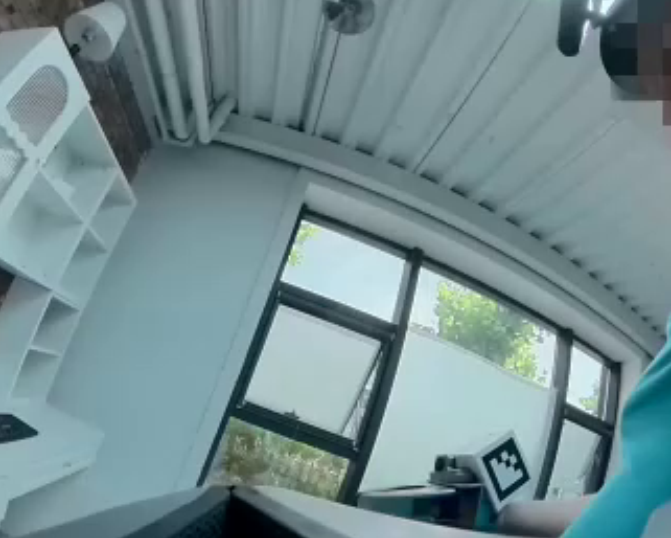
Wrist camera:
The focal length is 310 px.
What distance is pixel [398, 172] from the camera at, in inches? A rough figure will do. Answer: 92
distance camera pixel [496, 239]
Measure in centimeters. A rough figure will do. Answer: 243
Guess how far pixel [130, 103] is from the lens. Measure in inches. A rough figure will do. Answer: 63
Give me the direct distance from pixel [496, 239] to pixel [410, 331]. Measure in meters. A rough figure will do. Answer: 0.94
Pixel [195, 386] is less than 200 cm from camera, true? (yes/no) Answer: Yes.
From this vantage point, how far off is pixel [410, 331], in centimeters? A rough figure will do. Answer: 239
